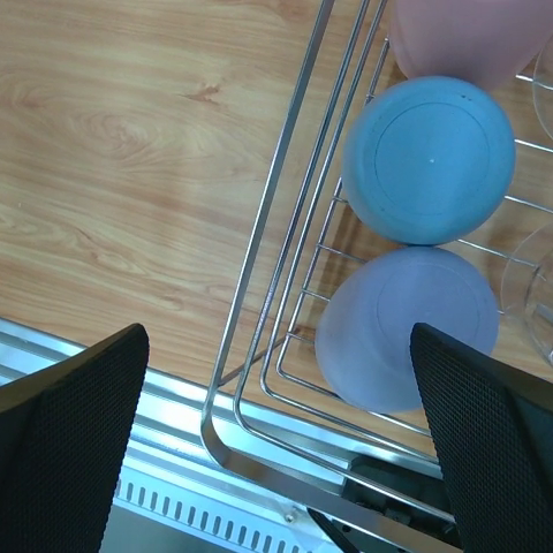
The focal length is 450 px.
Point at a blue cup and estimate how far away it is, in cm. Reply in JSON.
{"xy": [430, 149], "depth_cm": 14.5}
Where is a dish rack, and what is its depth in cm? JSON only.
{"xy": [277, 336], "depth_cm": 31.4}
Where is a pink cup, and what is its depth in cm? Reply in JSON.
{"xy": [476, 40], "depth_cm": 15.7}
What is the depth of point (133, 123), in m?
0.31
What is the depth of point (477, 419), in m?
0.10
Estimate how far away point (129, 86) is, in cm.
30.2
